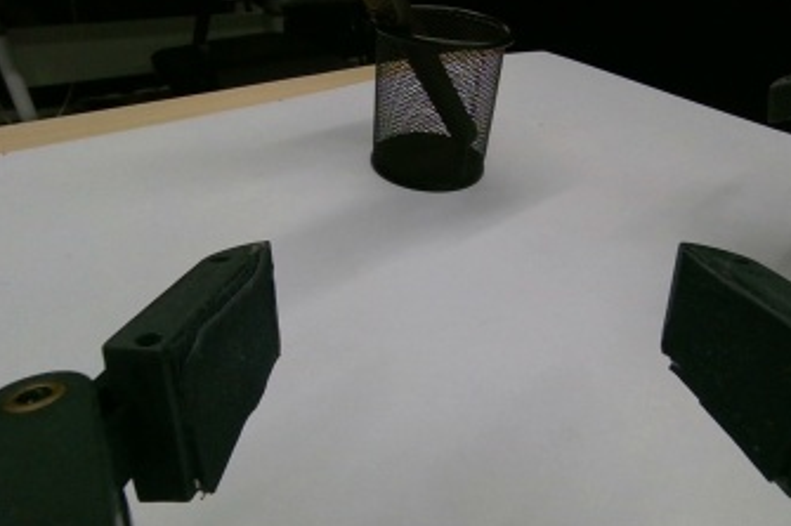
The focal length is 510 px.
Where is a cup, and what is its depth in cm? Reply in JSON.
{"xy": [438, 62], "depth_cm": 29.6}
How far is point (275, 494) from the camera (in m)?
0.175
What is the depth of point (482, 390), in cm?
22.0
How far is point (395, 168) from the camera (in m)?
0.346
